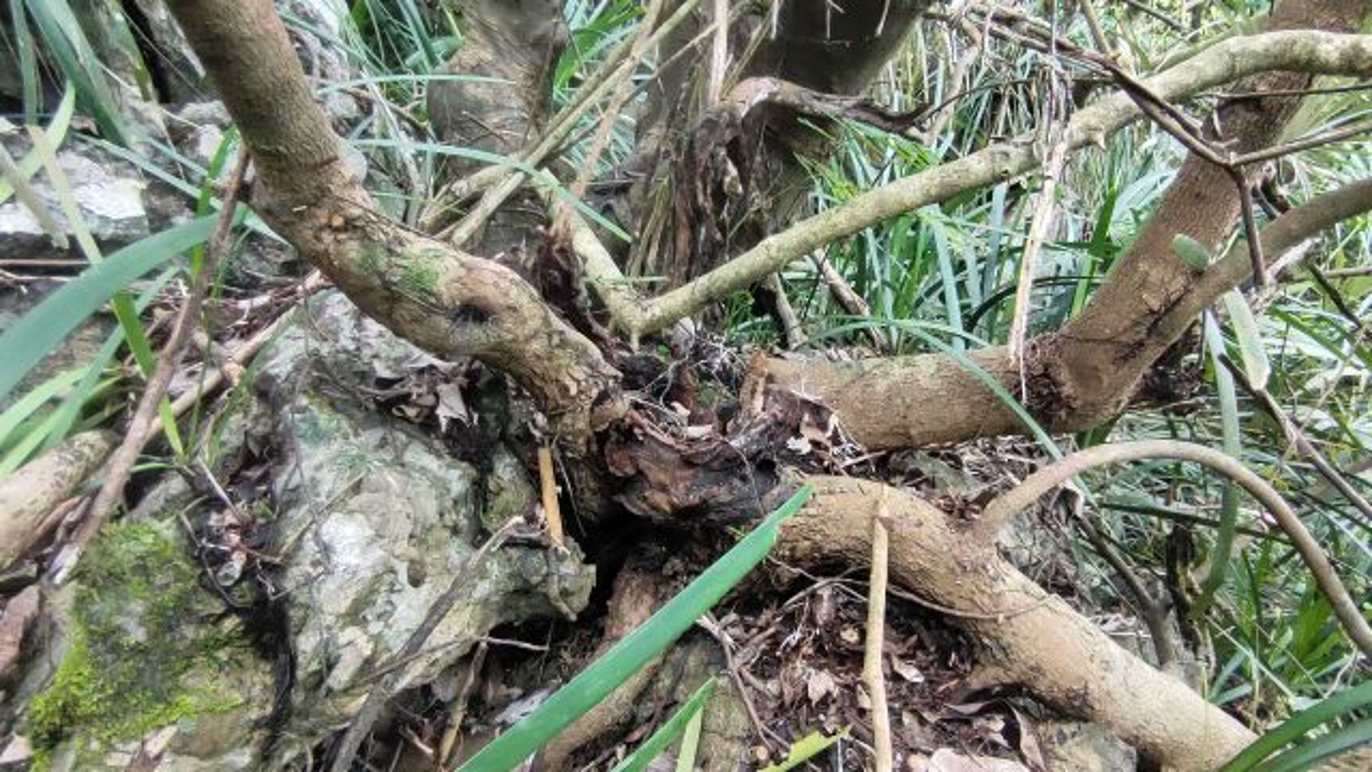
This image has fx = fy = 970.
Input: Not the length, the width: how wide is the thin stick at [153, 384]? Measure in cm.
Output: 1.5
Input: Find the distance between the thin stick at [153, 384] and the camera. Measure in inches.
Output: 31.3
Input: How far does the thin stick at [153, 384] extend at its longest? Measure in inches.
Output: 14.6
